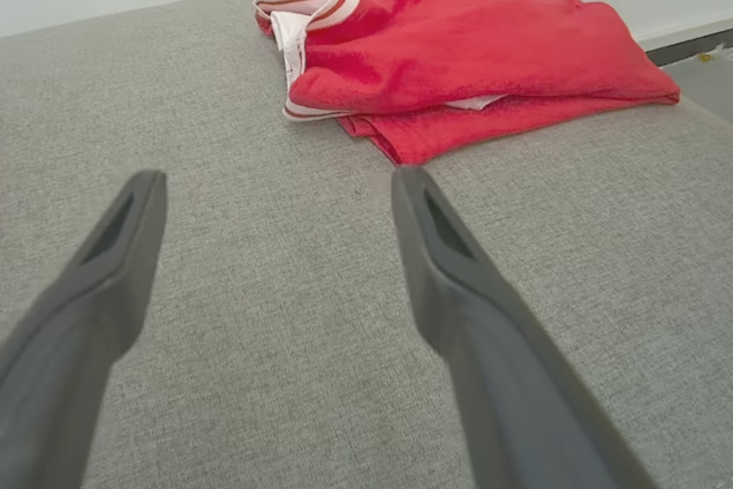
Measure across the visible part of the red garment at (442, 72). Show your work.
Real size: about 20.6 cm
Edge pixels: (290, 71), (667, 75)
Size in the image = sqrt((667 - 290)^2 + (75 - 71)^2) = 377 px
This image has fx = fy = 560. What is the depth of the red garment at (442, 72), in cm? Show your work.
Distance = focal length * real size / size in the image = 560 * 20.6 / 377 = 30.6 cm
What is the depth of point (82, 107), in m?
0.334
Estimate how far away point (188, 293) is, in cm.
22.5
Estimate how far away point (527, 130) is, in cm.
28.4
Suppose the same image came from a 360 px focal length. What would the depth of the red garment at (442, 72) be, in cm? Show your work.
Distance = focal length * real size / size in the image = 360 * 20.6 / 377 = 19.7 cm
